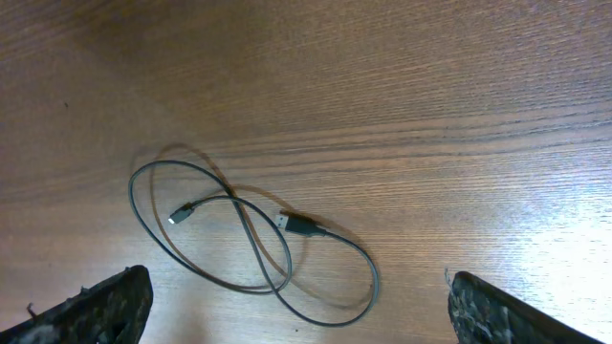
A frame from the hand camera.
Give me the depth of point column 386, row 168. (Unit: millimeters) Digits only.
249

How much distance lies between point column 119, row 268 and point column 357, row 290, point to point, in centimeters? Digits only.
32.2

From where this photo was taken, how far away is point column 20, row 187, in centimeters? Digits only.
42.4

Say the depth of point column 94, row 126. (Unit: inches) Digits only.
13.3

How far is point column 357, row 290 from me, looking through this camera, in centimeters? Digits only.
30.1

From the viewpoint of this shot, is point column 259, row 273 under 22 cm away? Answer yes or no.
No.

